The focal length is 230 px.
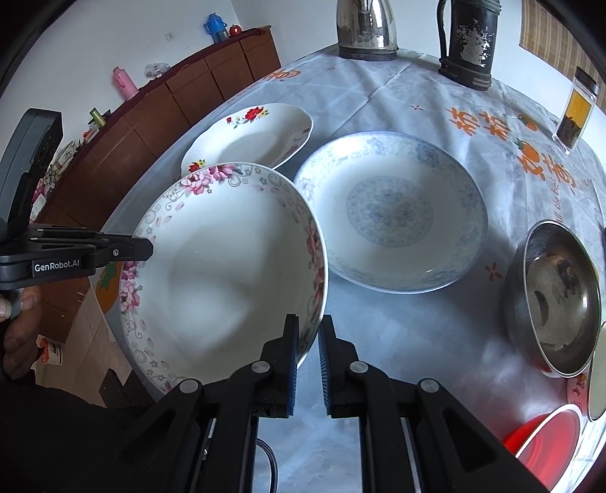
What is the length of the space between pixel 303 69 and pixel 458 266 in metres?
0.536

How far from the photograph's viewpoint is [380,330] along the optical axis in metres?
0.164

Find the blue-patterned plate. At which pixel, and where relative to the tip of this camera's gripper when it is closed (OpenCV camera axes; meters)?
[390,212], offset (0.077, -0.081, 0.071)

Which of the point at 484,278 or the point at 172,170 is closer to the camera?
the point at 484,278

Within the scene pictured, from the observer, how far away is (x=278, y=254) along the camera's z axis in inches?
6.12

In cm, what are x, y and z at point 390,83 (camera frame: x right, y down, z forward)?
(16.0, -33.2, 32.1)

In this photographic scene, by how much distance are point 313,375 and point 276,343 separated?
82mm

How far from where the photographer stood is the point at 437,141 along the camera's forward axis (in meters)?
0.236

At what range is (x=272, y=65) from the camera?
1.740 metres

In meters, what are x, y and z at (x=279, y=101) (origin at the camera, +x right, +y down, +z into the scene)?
(-0.045, -0.283, 0.340)

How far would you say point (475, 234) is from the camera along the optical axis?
0.155 m

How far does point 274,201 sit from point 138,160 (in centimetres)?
190.1

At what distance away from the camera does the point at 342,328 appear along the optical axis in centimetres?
17.0

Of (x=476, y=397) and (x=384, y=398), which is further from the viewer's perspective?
(x=476, y=397)

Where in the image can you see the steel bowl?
[557,300]

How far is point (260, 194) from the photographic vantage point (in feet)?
0.527

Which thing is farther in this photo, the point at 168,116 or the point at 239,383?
the point at 168,116

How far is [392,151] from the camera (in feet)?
0.711

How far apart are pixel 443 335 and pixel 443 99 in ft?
1.277
